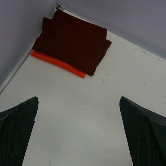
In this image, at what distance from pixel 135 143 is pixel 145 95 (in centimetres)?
48.1

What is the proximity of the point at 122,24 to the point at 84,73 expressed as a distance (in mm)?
283

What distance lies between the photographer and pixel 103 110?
0.496 meters

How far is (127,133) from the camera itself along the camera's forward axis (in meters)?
0.126

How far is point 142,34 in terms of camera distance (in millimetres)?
587

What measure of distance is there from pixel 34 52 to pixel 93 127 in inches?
13.84

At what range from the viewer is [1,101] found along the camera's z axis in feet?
1.510

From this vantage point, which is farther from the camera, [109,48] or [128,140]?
[109,48]

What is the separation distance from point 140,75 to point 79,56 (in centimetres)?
27.4

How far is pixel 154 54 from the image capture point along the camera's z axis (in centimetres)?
61.8

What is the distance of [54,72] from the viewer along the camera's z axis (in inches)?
20.56

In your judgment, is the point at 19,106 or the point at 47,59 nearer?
the point at 19,106

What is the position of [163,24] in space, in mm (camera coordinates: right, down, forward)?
(309, -223, 507)

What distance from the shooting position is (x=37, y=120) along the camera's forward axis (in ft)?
1.495

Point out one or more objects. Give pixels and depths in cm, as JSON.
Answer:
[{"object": "orange shirt", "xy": [58, 63], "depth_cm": 51.4}, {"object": "maroon shirt", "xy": [72, 41], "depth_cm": 52.9}]

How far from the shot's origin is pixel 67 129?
1.507 feet

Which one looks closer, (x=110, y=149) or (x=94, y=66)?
(x=110, y=149)

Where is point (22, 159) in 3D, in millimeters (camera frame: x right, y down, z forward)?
(-51, 65, 112)
